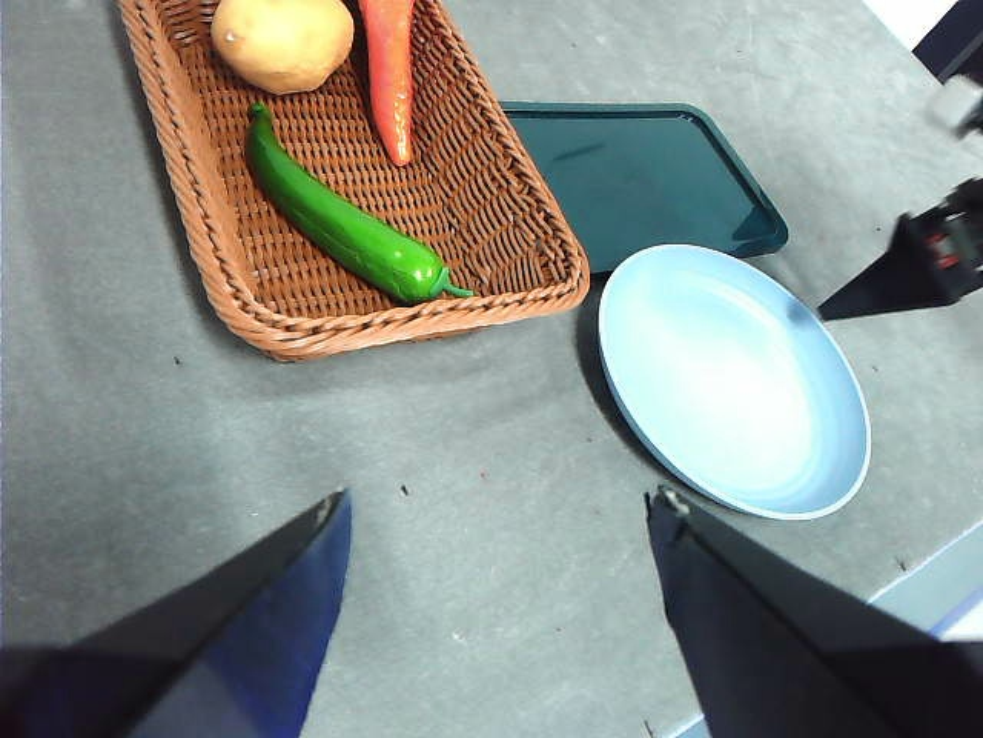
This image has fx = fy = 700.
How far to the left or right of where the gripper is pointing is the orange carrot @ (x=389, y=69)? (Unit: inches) 2.7 in left, more or less.
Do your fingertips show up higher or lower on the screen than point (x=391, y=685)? In the frame, the fingertips appear higher than point (x=391, y=685).
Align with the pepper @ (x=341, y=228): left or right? I'd say left.
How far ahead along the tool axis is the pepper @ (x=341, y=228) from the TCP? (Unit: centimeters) The pepper @ (x=341, y=228) is 25.0 cm ahead.
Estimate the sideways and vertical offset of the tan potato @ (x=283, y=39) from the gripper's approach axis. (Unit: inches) Move 4.8 in left and 4.2 in up.
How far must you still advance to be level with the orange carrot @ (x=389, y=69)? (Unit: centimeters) 34.9 cm forward.
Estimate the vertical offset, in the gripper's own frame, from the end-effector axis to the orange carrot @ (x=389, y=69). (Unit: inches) It's 3.7 in up.
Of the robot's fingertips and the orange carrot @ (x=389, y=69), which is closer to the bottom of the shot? The robot's fingertips are nearer the bottom of the shot than the orange carrot @ (x=389, y=69).
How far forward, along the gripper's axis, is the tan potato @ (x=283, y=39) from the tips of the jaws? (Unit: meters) Something like 0.310 m.
